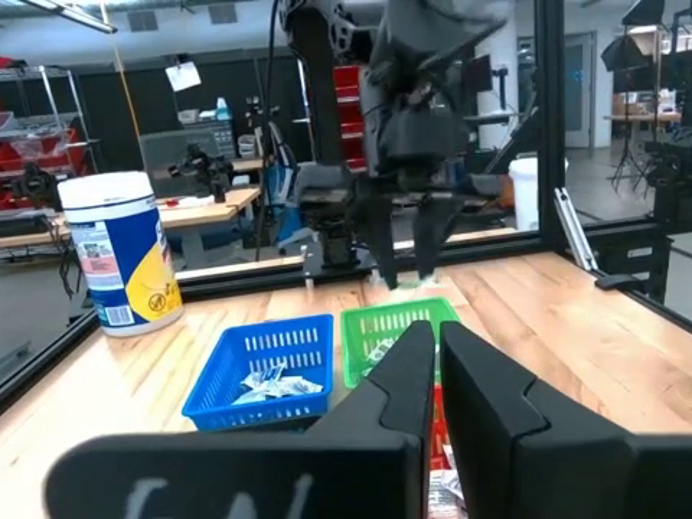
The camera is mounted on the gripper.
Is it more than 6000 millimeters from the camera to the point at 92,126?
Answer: nope
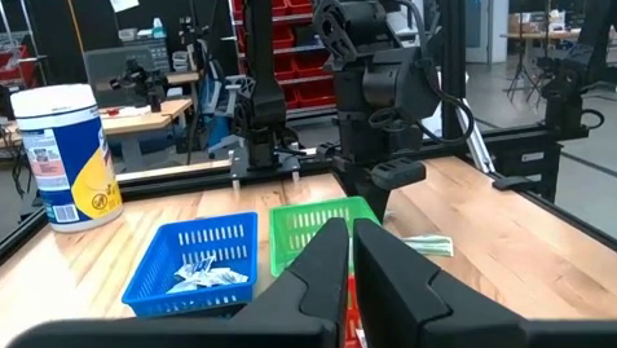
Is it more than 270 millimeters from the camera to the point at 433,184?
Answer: yep
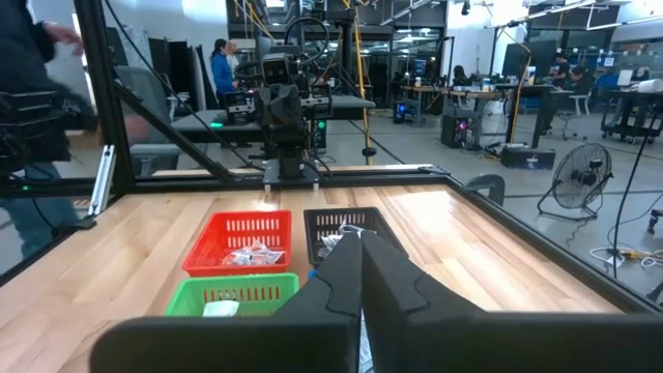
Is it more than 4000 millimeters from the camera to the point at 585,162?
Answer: nope
